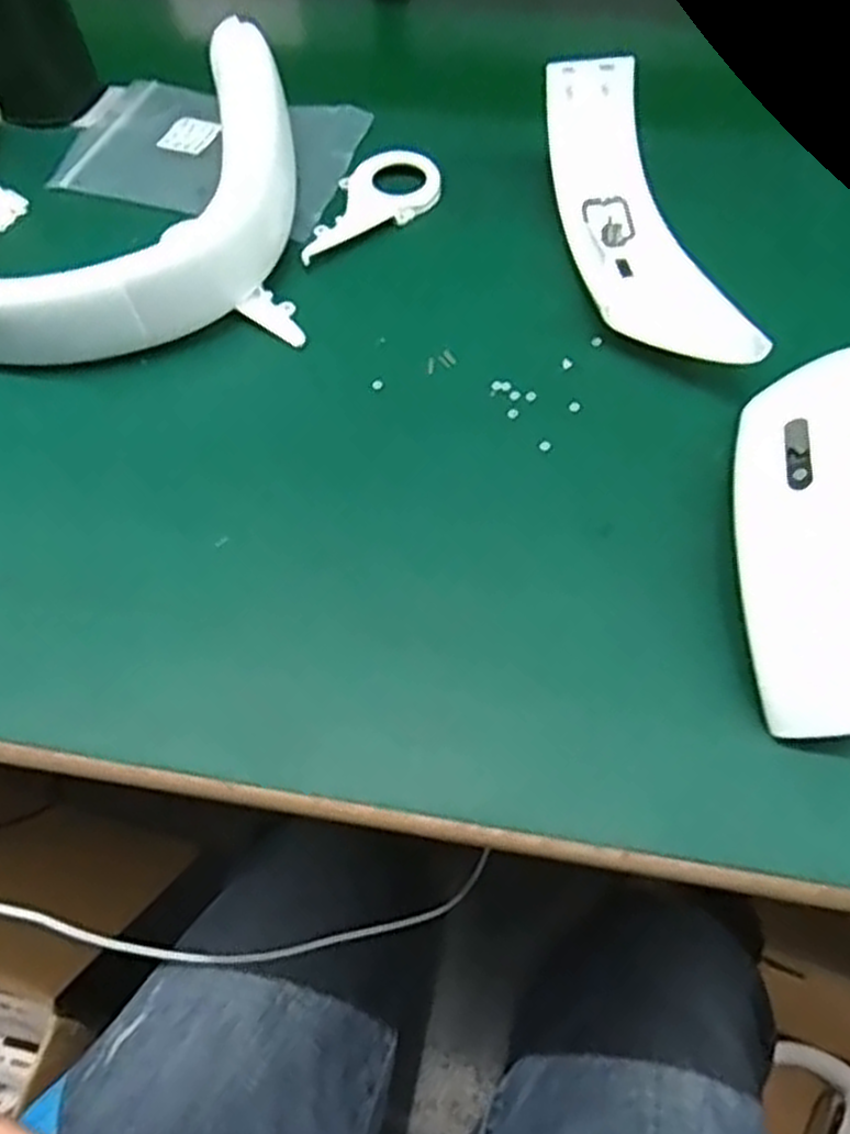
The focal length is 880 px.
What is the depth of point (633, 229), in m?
0.371
